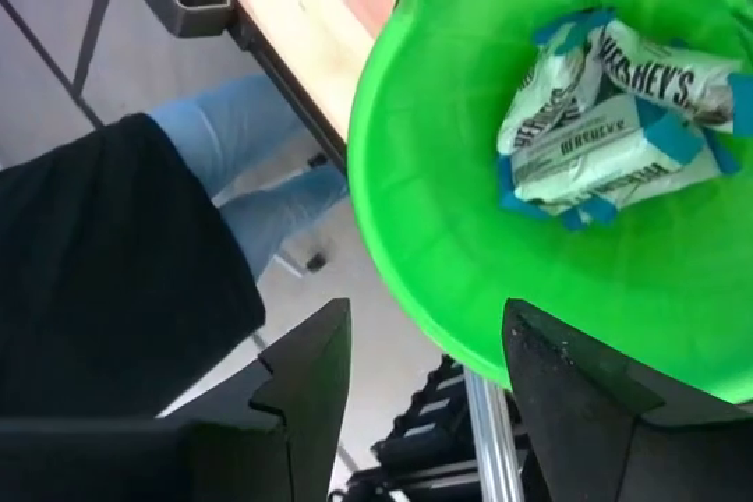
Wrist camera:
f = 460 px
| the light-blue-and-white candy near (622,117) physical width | 36 millimeters |
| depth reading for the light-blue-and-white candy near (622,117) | 207 millimeters |
